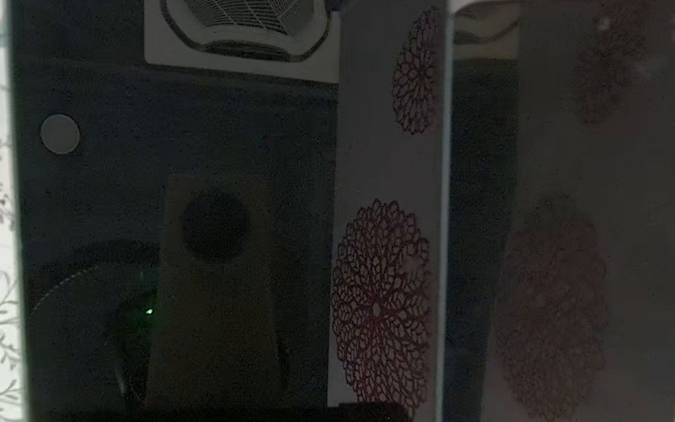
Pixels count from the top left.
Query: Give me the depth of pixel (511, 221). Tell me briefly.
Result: Pixel (511, 221) is at a depth of 14.4 centimeters.
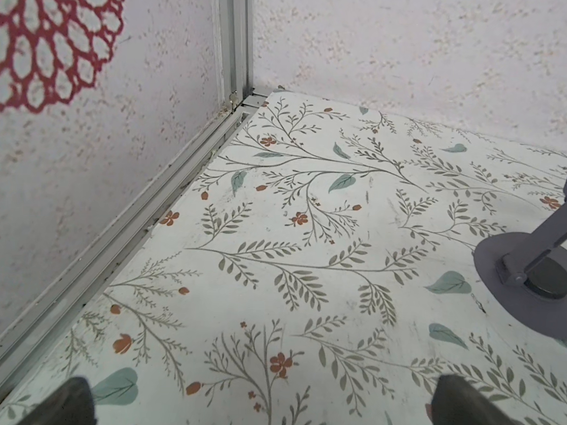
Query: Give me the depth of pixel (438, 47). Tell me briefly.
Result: Pixel (438, 47) is at a depth of 39.1 centimeters.
